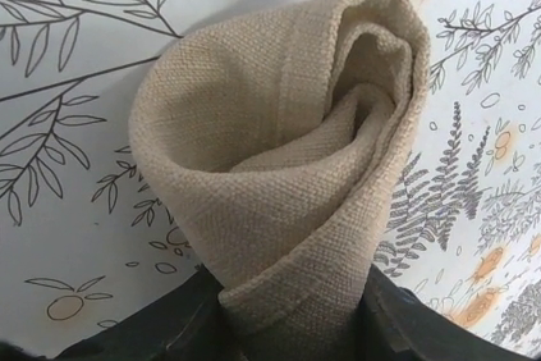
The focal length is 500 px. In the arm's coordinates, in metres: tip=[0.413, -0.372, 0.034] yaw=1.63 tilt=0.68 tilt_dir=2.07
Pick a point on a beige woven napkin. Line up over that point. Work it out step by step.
Beige woven napkin: at (274, 120)
Spot straight below the gripper: (272, 238)
Offset right in the image ≈ -0.007 m
Offset up in the image ≈ 0.049 m
Image right, in the arm's axes = (cos(yaw), sin(yaw)) = (cos(1.63), sin(1.63)) = (-0.059, 0.998)
Image up, in the arm's axes = (-sin(yaw), cos(yaw)) = (-0.998, -0.059)
Move = offset right × image right + offset up × image up = -0.007 × (-0.059, 0.998) + 0.049 × (-0.998, -0.059) = (-0.048, -0.010) m
Target = tip + move = (0.413, -0.372) + (-0.048, -0.010) = (0.365, -0.382) m
Length of the move = √((-0.048)² + (-0.010)²) = 0.049 m
Lined up before the move (within 0.02 m)? 0.049 ≥ 0.02, so no
